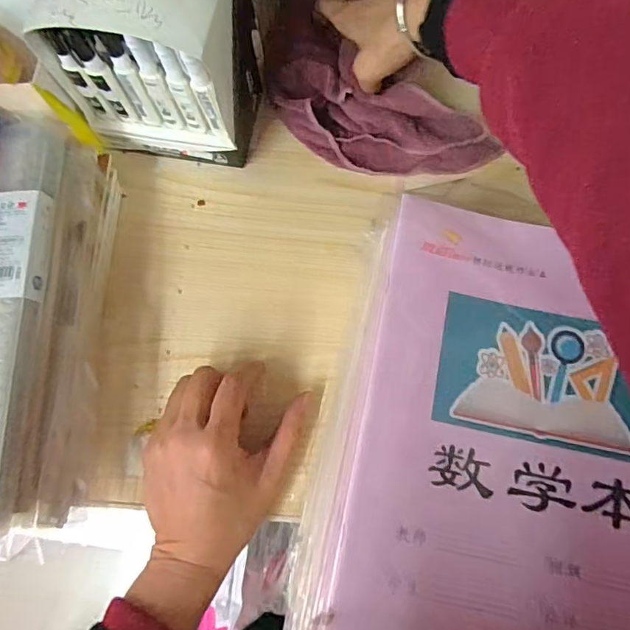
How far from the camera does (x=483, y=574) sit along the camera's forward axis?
25.6cm

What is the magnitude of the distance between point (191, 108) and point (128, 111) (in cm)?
5.8

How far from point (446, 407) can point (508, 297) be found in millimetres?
73

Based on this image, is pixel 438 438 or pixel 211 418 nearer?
pixel 438 438

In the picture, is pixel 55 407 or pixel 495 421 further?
pixel 55 407

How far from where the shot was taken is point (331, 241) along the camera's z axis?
1.375 ft

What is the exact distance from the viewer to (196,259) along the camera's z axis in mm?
417

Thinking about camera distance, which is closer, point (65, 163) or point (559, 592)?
point (559, 592)

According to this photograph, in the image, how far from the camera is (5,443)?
0.320 m

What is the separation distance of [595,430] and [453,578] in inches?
4.13

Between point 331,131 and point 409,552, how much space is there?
32.2 cm

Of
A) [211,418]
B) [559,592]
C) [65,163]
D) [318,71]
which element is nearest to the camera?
[559,592]

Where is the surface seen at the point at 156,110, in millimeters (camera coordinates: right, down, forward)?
(-123, -159, 389)

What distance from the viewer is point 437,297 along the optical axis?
282mm

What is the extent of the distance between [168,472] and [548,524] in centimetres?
22.1

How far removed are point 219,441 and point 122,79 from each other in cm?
26.3

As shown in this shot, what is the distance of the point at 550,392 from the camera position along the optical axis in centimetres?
27.5

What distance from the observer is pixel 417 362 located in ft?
0.895

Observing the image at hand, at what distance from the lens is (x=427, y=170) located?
423 millimetres

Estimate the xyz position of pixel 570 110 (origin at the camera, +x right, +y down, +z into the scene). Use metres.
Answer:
(0.115, -0.092, 0.220)

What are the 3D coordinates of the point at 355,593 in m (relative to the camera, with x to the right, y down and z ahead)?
(0.019, 0.130, 0.249)

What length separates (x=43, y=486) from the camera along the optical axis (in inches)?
13.38

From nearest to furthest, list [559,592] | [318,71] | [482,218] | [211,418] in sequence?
[559,592]
[482,218]
[211,418]
[318,71]
